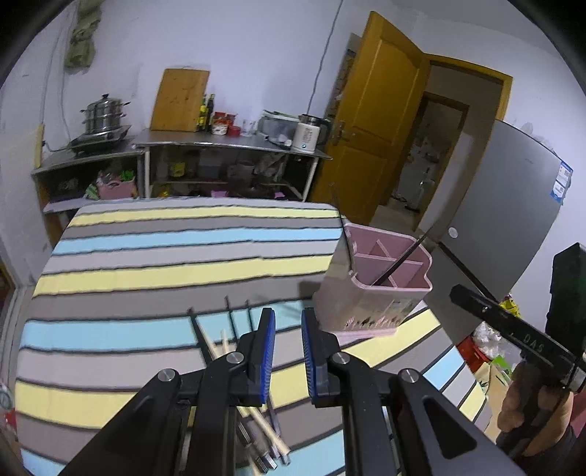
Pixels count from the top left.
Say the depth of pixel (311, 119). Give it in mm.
1164 millimeters
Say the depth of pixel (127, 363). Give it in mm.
198 millimeters
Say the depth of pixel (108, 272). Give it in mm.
285 millimeters
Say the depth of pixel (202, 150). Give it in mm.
1286 millimeters
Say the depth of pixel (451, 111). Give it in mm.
2051 millimeters
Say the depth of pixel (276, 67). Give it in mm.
1186 millimeters
